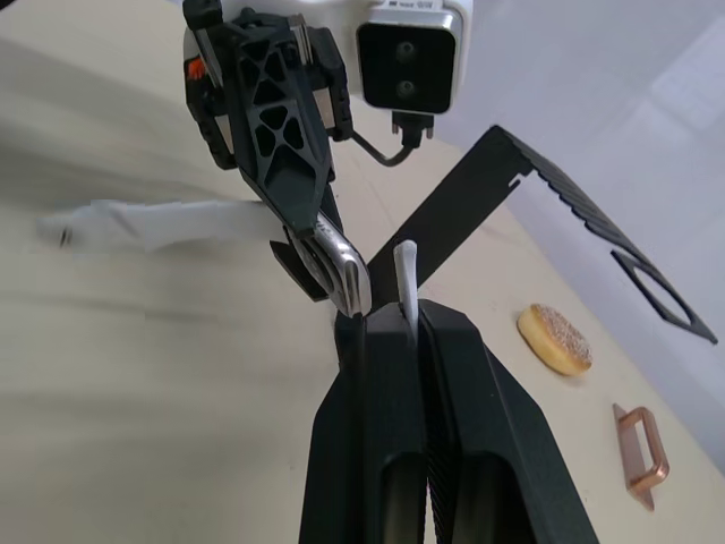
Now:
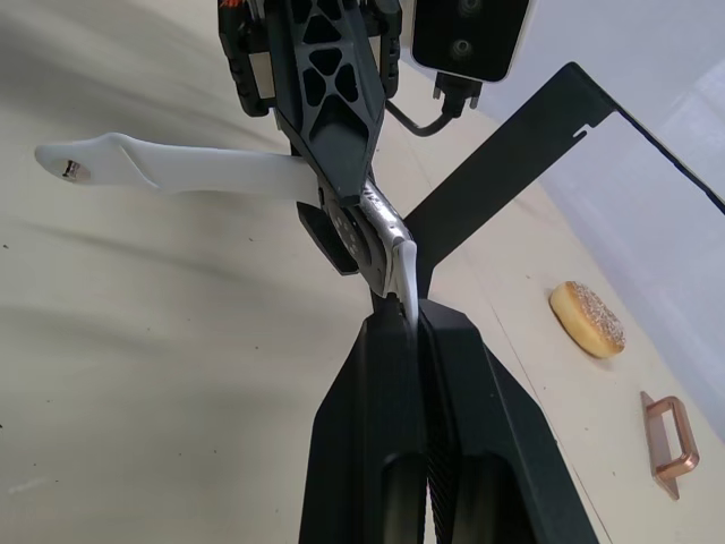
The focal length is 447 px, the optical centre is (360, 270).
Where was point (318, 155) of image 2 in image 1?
moved
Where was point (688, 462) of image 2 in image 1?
[659, 473]
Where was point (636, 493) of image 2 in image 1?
[611, 509]
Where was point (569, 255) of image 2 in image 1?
[535, 275]
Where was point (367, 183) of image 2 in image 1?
moved
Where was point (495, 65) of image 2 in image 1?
moved
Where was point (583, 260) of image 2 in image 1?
[550, 278]
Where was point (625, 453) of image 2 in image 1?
[599, 469]
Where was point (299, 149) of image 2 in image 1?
moved
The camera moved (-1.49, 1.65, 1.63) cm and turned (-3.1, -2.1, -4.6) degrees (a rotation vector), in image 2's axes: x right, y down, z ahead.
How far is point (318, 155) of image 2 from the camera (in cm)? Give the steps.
In image 1: it moved, so can't triangulate
Estimated depth ≈ 10.8 cm
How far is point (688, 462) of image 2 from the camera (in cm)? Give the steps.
In image 1: (659, 473)
Lens distortion: too large to triangulate
Estimated depth ≈ 37.6 cm
